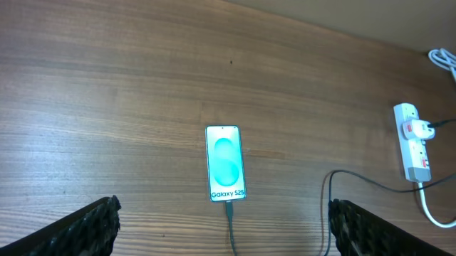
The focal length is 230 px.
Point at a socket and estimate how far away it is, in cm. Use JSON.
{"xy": [415, 161], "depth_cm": 56.6}
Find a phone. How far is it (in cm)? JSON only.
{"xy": [224, 148], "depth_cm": 45.8}
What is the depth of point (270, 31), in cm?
58.4
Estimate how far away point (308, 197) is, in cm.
48.3
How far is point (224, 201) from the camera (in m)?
0.43
